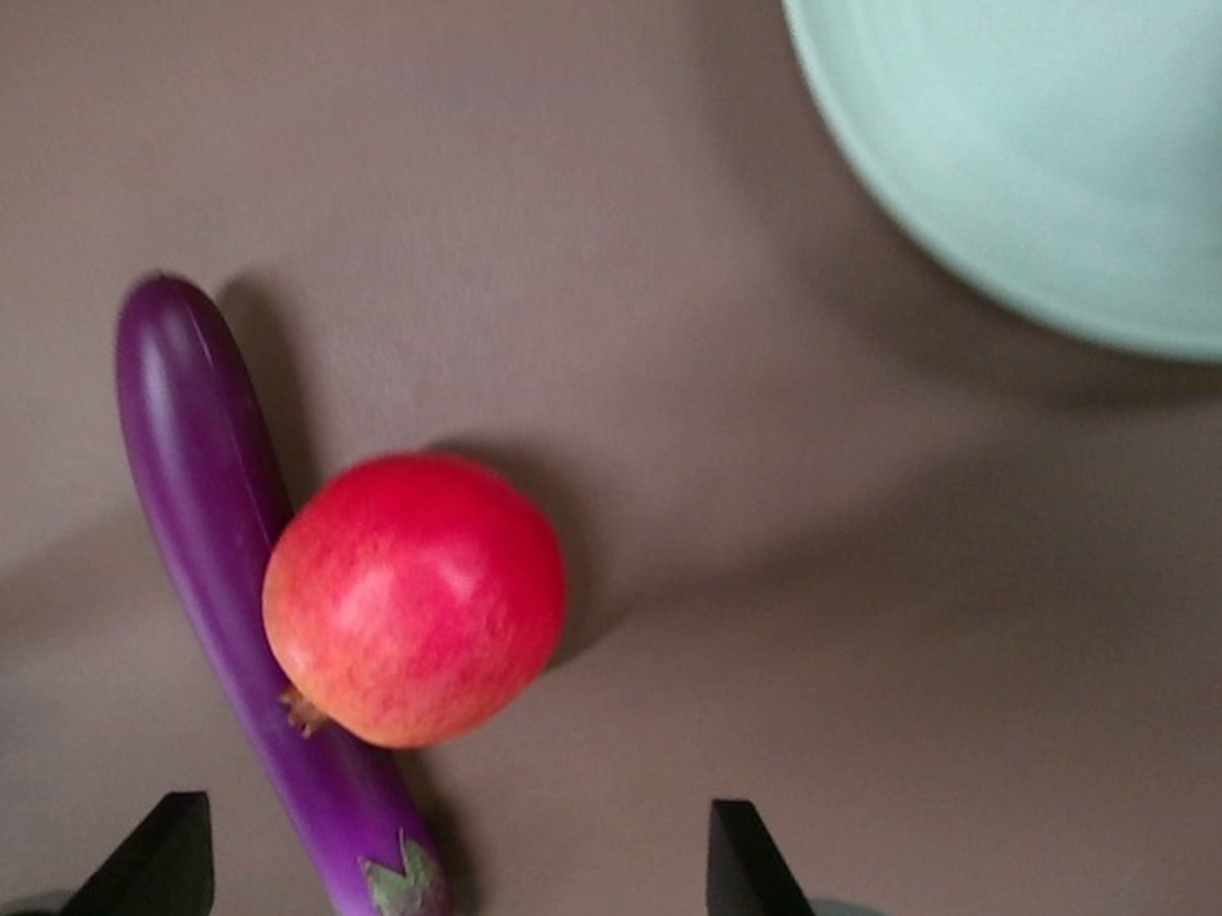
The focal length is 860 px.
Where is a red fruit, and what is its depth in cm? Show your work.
Position in the image: (417, 580)
Edges: (309, 702), (519, 492)
Span in the image = sqrt((519 - 309)^2 + (702 - 492)^2) = 297 px
Actual span ≈ 7.6 cm
Depth = focal length * actual span / span in the image = 860 * 7.6 / 297 = 22.0 cm
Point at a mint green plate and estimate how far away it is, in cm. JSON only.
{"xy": [1029, 117], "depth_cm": 21.1}
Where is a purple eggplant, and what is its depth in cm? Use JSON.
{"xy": [205, 474], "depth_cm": 23.3}
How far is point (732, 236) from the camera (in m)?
0.237
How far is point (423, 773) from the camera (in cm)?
28.7
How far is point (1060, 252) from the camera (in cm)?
20.9
